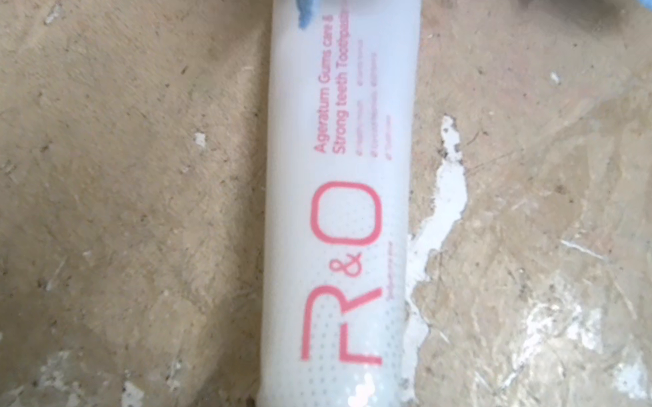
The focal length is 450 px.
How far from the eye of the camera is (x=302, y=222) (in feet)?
0.319

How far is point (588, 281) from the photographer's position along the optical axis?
0.403 feet

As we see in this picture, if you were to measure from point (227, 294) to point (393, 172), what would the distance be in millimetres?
52

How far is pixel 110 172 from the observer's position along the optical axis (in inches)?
4.87

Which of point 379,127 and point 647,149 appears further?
point 647,149

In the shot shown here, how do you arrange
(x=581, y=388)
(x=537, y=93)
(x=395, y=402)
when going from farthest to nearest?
(x=537, y=93), (x=581, y=388), (x=395, y=402)

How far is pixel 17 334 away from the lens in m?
0.112

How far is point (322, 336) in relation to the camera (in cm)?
9.0

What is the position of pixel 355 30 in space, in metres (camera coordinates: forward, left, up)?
(0.109, -0.007, 0.040)

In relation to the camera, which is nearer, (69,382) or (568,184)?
(69,382)

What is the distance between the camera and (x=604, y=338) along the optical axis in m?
0.119

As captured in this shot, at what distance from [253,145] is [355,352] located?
6.4 cm

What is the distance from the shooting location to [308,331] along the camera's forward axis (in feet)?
0.296

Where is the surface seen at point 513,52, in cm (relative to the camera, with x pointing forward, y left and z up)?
(14.1, -6.0, 4.5)

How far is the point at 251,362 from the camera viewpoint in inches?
4.44

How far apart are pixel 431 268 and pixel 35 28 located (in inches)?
5.25

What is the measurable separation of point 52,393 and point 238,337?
4.5 centimetres

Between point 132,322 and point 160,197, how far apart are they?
31 millimetres

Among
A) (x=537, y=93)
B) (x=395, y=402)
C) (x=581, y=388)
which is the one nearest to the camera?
(x=395, y=402)

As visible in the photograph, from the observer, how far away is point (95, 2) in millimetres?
138

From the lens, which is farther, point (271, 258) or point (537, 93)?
point (537, 93)

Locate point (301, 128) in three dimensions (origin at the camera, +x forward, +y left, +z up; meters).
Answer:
(0.104, 0.006, 0.016)

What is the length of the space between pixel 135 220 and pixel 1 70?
0.060 meters
